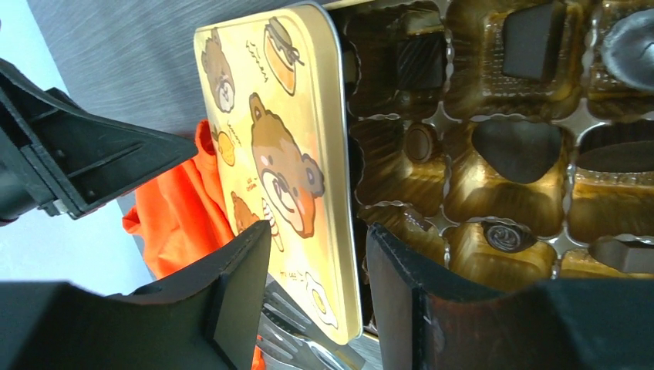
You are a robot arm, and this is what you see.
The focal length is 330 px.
(1) What's the distance between the tin at (397, 173) and pixel (264, 48)? A rough figure will do.
Solution: 9 centimetres
(2) please estimate depth for pixel (97, 275)
A rough figure will do.
Solution: 60 centimetres
(3) Find which of the chocolate at (515, 146) and the bear-printed lid at (285, 170) lies farther from the camera.
Solution: The bear-printed lid
(4) Which is nearer to us in this shot, pixel (140, 321) or the tin at (397, 173)?
Solution: Pixel (140, 321)
(5) So how far away from us is pixel (264, 48) in this picture? A rough figure will do.
Solution: 15 centimetres
(6) In this picture, how far from the camera is pixel (450, 132)? A rough figure will do.
Solution: 13 centimetres
(7) does the camera sit more than 39 centimetres from pixel (584, 268)
Yes or no?
Solution: No
(8) Tell me the distance from the viewpoint to pixel (426, 90). A rough figure will do.
Solution: 16 centimetres
